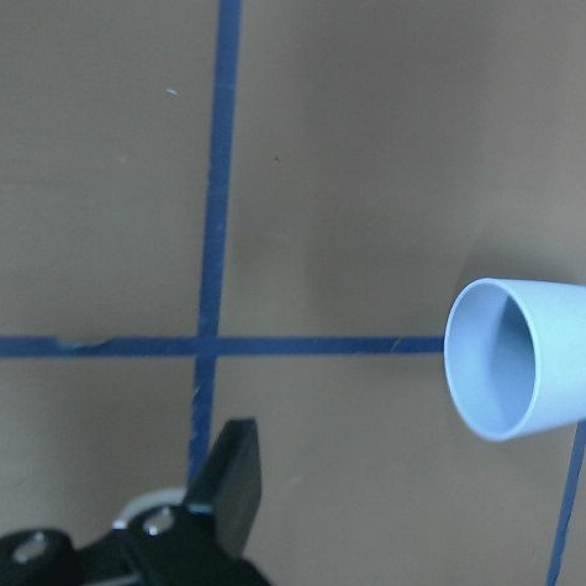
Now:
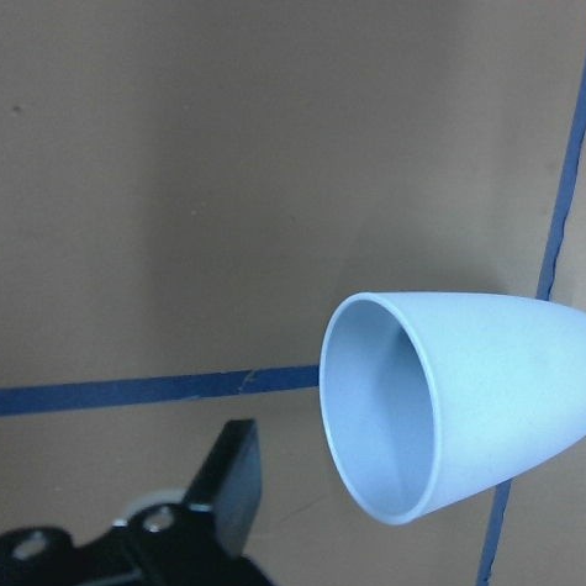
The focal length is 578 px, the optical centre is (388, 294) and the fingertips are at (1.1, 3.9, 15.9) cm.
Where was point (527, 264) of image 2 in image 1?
out of view
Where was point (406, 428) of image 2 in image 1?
[507, 375]
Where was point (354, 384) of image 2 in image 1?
[470, 346]
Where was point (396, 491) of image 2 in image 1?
[502, 416]
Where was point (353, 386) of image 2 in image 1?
[469, 348]
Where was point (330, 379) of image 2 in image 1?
[453, 342]
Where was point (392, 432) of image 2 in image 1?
[497, 379]
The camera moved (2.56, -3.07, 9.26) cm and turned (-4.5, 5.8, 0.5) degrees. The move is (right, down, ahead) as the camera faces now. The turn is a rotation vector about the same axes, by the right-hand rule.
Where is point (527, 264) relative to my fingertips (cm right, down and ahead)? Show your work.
Same point in image 1: out of view, so can't triangulate
Estimated depth ≈ 26.9 cm
Right of the camera = (x - centre x) * depth / focal length = (527 - 388) * 26.9 / 578 = 6.5 cm
Down from the camera = (y - centre y) * depth / focal length = (264 - 294) * 26.9 / 578 = -1.4 cm
Offset = (right, down, depth) - fingertips = (6.5, -1.4, 26.9) - (1.1, 3.9, 15.9) = (5.4, -5.3, 11.0) cm
Between the fingers? no
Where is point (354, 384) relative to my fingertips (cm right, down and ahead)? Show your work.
Same point in image 1: (470, 346)
Lens distortion: small
Corrected for the turn = (470, 346) rotated by (4.5, -5.8, -0.5) degrees = (411, 300)
Parallax in y = 300 - 384 = -84 px
Pixels from centre = 300 - 294 = 6 px
Depth = (focal length * move down - pixels from centre * move ahead) / parallax = (578 * (-3.07) - 6 * 9.26) / (-84) = (-1774.46 - 55.56) / (-84) = -1830.02 / (-84) = 21.8 cm
Right of the camera = (x - centre x) * depth / focal length = (354 - 388) * 21.8 / 578 = -1.3 cm
Down from the camera = (y - centre y) * depth / focal length = (384 - 294) * 21.8 / 578 = 3.4 cm
Offset = (right, down, depth) - fingertips = (-1.3, 3.4, 21.8) - (1.1, 3.9, 15.9) = (-2.4, -0.5, 5.9) cm
Between the fingers? no
